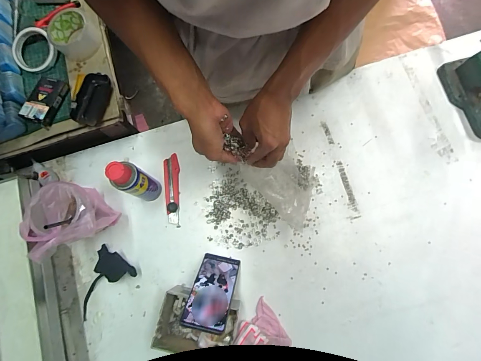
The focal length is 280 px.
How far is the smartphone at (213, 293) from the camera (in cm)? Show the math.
Edges: (219, 256), (201, 330)
True size across the line of sight ≈ 14.2 cm
Size in the image = √((219 - 201)² + (330 - 256)²) = 76 px
Depth = focal length · true size / size in the image = 280 · 14.2 / 76 = 52.3 cm
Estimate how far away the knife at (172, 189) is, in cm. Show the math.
Edges: (171, 154), (171, 223)
True size across the line of sight ≈ 15.3 cm
Size in the image = 223 - 154 = 69 px
Depth = focal length · true size / size in the image = 280 · 15.3 / 69 = 62.1 cm
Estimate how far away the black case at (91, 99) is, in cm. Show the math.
Edges: (104, 74), (81, 124)
True size across the line of sight ≈ 11.2 cm
Size in the image = √((104 - 81)² + (124 - 74)²) = 55 px
Depth = focal length · true size / size in the image = 280 · 11.2 / 55 = 57.0 cm
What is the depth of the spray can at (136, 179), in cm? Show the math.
Edges: (104, 168), (161, 191)
True size across the line of sight ≈ 11.9 cm
Size in the image = √((161 - 104)² + (191 - 168)²) = 61 px
Depth = focal length · true size / size in the image = 280 · 11.9 / 61 = 54.6 cm
